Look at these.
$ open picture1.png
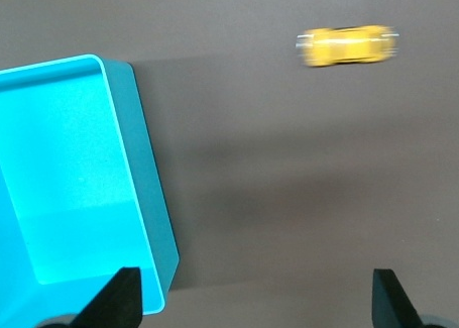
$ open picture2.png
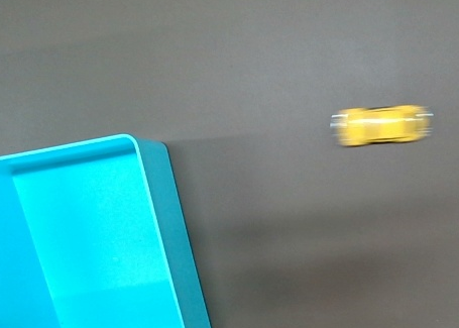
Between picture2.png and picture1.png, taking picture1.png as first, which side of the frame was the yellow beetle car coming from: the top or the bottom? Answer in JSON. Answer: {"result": "the top"}
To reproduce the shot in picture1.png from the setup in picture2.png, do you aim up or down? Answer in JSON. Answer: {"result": "down"}
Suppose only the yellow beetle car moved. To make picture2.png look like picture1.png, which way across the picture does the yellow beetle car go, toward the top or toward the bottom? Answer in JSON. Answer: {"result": "toward the top"}
